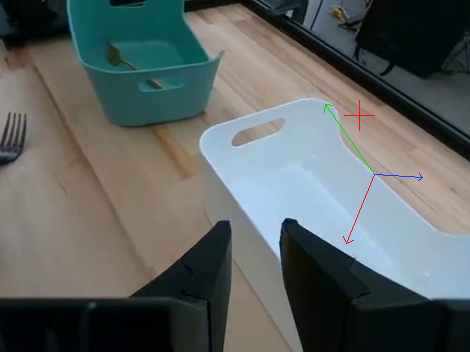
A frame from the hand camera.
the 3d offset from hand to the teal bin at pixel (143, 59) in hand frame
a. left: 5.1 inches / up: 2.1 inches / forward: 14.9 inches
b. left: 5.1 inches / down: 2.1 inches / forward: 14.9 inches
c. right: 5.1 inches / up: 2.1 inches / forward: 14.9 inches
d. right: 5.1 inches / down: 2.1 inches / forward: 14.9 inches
a. left: 5.1 inches / up: 2.1 inches / forward: 14.9 inches
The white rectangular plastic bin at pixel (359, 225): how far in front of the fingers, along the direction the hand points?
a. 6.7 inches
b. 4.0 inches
a. 6.7 inches
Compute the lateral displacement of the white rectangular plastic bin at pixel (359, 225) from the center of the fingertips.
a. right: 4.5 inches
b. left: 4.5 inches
a. right: 4.5 inches
